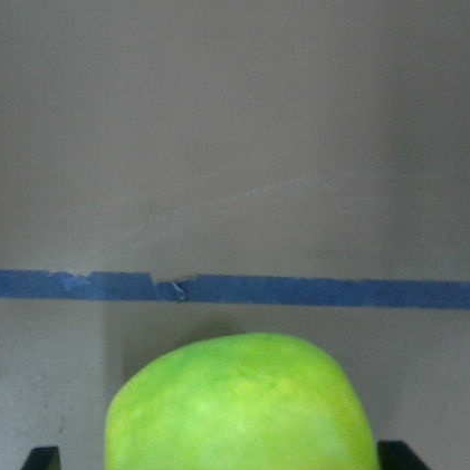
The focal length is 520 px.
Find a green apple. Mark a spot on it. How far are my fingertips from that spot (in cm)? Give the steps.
Where the fingertips would meet: at (214, 454), depth: about 16.0 cm
Green apple: at (248, 441), depth: about 13.7 cm
Ahead = object depth - fingertip depth = 13.7 - 16.0 = -2.3 cm
Right of the fingertips: about 0.7 cm
Down from the fingertips: about -1.2 cm
Straight-line distance = sqrt(ahead^2 + right^2 + down^2) = sqrt((-2.3)^2 + 0.7^2 + (-1.2)^2) = 2.7 cm
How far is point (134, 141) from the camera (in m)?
0.180
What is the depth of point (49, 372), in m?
0.184
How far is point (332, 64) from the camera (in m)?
0.179
